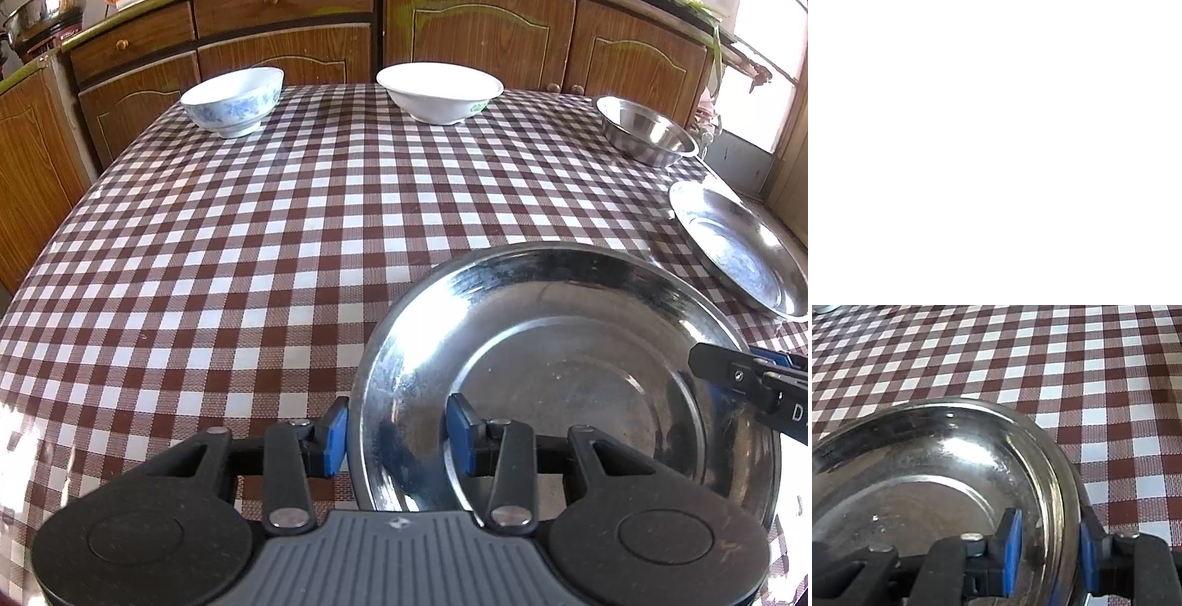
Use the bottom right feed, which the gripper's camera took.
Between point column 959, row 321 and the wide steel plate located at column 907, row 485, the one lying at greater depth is point column 959, row 321.
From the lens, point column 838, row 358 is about 41 cm away.
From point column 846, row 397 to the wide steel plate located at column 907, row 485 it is 18 cm.
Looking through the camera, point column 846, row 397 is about 36 cm away.
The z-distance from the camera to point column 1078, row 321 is 35 cm.
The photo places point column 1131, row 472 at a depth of 22 cm.
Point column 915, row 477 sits 22 cm from the camera.
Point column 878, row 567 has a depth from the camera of 8 cm.
